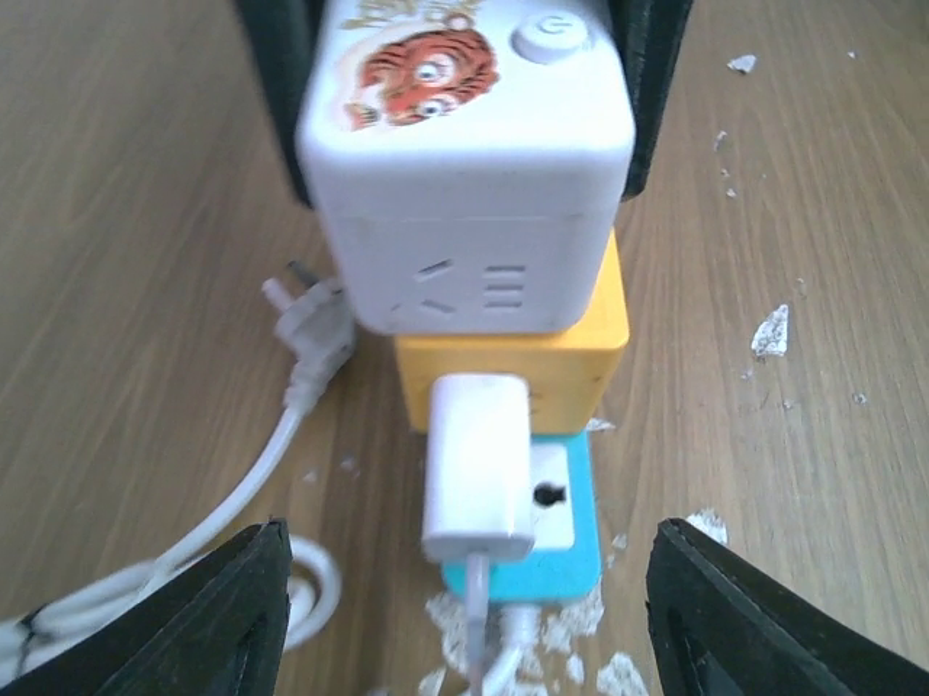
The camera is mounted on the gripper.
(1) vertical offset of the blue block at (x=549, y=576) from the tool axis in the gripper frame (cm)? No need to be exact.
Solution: down by 6 cm
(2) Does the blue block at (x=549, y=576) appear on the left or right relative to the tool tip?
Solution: right
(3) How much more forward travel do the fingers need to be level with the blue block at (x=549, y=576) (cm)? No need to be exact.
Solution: 5 cm
